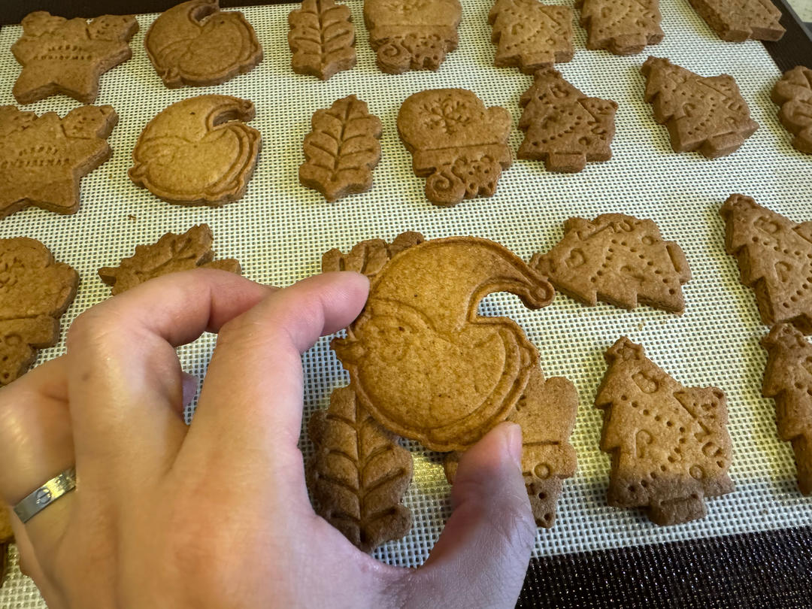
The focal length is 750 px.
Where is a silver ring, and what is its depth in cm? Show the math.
Position in the image: (46, 495)
Edges: (18, 516), (75, 473)
Size in the image = √((75 - 18)² + (516 - 473)²) = 71 px
Physical size ≈ 1.6 cm
Distance = focal length × physical size / size in the image = 750 × 1.6 / 71 = 16.9 cm
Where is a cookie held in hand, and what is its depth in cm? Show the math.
Position in the image: (442, 340)
Edges: (406, 436), (480, 240)
Size in the image = √((480 - 406)² + (436 - 240)²) = 210 px
Physical size ≈ 6.2 cm
Distance = focal length × physical size / size in the image = 750 × 6.2 / 210 = 22.1 cm
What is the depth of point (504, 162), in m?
0.278
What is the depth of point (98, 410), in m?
0.162
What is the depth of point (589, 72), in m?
0.313
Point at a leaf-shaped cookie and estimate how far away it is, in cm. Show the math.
Position in the image: (358, 473)
Edges: (334, 392), (381, 542)
Size in the image = √((381 - 334)² + (542 - 392)²) = 157 px
Physical size ≈ 4.6 cm
Distance = focal length × physical size / size in the image = 750 × 4.6 / 157 = 22.0 cm
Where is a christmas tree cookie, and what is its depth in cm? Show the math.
Position in the image: (662, 437)
Edges: (619, 338), (696, 519)
Size in the image = √((696 - 619)² + (519 - 338)²) = 197 px
Physical size ≈ 6.0 cm
Distance = focal length × physical size / size in the image = 750 × 6.0 / 197 = 22.8 cm
